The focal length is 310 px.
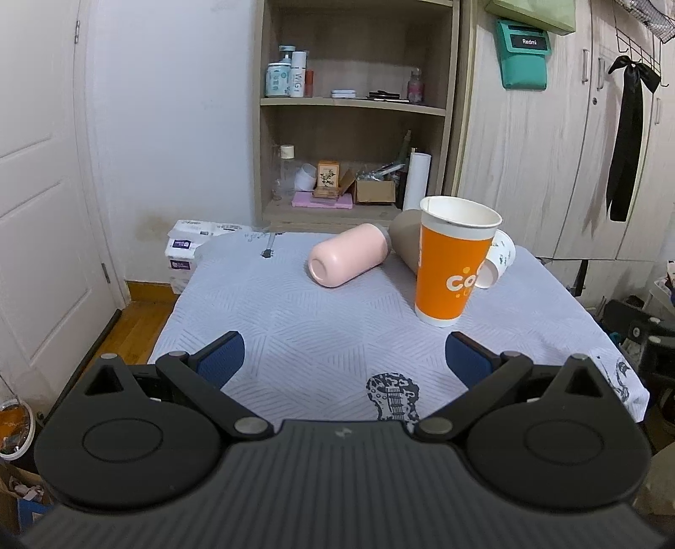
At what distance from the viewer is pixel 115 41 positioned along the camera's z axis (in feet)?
2.52

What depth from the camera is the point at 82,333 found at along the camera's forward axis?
100.4 centimetres

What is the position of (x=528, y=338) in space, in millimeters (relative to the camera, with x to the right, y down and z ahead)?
(233, 96, 332)

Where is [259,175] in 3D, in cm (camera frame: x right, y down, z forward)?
(-21.0, -22.2, 77.4)

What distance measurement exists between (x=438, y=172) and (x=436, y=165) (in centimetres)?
1.7

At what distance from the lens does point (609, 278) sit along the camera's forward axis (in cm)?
88.1

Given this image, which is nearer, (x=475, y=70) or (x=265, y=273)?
(x=265, y=273)

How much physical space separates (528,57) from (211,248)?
0.79m

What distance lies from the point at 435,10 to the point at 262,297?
31.61 inches

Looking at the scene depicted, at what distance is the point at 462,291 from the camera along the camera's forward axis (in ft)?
1.06

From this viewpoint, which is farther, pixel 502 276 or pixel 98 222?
pixel 98 222

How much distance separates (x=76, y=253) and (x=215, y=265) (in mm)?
1091

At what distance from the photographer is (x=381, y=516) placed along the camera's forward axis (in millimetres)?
37

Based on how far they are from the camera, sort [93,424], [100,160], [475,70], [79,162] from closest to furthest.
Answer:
[93,424] → [475,70] → [79,162] → [100,160]

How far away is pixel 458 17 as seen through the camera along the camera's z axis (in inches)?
21.95

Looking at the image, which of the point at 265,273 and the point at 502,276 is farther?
the point at 502,276

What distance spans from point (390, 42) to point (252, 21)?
0.48 m

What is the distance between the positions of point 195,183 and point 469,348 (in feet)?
4.03

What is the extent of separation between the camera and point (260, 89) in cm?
66.7

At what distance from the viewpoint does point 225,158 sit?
107.4 cm

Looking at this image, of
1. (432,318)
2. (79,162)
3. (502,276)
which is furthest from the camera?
(79,162)

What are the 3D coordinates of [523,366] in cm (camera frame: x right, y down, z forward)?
(5.7, 3.2, 8.2)

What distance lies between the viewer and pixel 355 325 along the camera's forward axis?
345 millimetres
